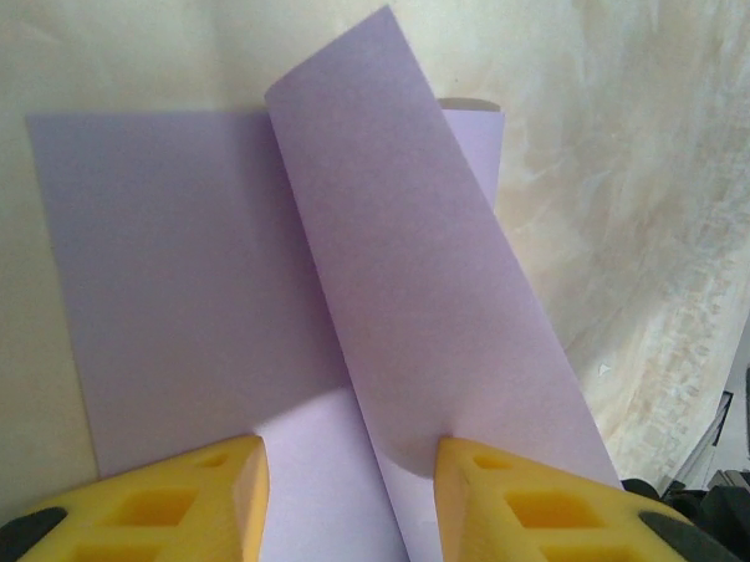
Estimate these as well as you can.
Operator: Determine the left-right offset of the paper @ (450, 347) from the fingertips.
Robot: Probably 0.017 m right.
